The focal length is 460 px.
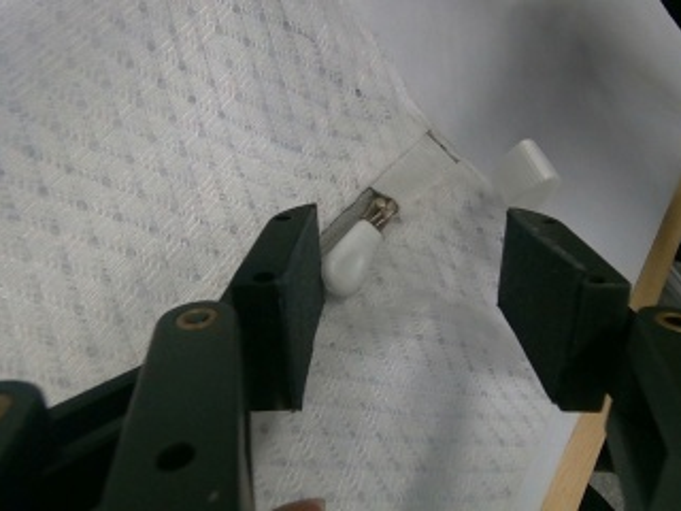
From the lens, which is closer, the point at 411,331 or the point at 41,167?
the point at 41,167

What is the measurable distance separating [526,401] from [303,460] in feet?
0.23

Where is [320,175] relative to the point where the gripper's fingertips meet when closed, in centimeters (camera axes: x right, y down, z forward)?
(-1.9, -1.6, 1.4)

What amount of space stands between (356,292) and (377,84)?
62 mm

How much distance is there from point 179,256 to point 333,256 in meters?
0.03

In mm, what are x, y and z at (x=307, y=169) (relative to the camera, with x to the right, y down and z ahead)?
(-8, -22, 120)

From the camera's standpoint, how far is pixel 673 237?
20.2 centimetres

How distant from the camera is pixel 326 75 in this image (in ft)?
0.42

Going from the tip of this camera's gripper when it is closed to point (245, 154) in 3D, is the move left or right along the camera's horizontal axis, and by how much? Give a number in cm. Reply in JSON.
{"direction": "left", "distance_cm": 3.7}

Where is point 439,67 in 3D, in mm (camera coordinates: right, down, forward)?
(33, -62, 150)

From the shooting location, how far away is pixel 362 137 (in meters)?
0.13

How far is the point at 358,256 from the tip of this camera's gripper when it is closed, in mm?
13

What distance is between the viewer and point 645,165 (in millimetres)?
185

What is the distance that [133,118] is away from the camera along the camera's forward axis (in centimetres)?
10.7

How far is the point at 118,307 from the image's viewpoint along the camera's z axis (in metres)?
0.10

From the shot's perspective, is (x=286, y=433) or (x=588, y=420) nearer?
(x=286, y=433)

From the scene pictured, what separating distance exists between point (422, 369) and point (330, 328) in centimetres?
2.7

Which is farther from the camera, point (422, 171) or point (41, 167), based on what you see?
point (422, 171)

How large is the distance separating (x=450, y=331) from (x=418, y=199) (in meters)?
0.04

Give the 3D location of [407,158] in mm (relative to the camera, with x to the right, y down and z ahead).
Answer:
(19, -28, 131)

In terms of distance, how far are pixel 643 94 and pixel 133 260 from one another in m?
0.22

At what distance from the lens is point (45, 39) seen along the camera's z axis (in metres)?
0.10

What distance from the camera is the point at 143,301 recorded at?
9.9 centimetres

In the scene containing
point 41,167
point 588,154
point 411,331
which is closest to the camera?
point 41,167

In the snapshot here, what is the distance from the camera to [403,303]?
120 mm

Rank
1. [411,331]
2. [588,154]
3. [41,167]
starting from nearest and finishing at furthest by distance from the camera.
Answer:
[41,167] < [411,331] < [588,154]

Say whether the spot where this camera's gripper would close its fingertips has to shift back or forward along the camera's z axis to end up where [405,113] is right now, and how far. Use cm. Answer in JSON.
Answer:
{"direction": "forward", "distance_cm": 2.8}
